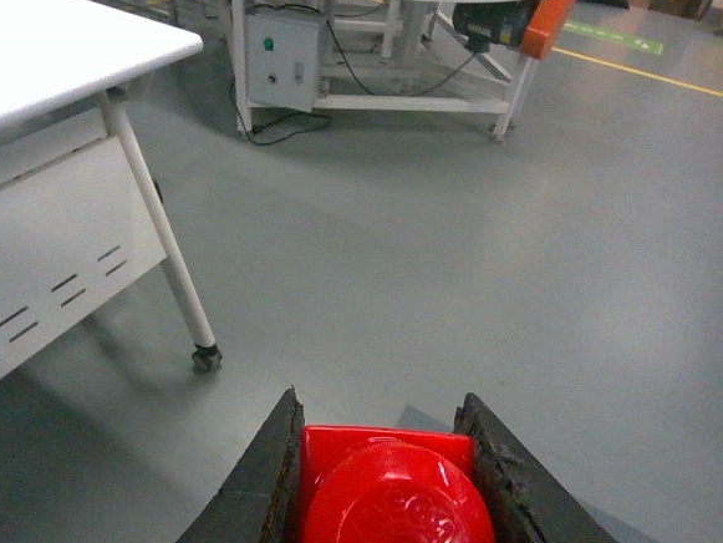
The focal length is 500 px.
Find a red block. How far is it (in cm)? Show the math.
Pixel: (390, 513)
Endpoints: (300, 503), (483, 503)
Size in the image = 483 - 300 = 183 px
Actual size ≈ 2.7 cm
Distance = focal length · actual size / size in the image = 500 · 2.7 / 183 = 7.4 cm
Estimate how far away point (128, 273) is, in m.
0.931
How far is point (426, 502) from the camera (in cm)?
7.0
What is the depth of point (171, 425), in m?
1.123
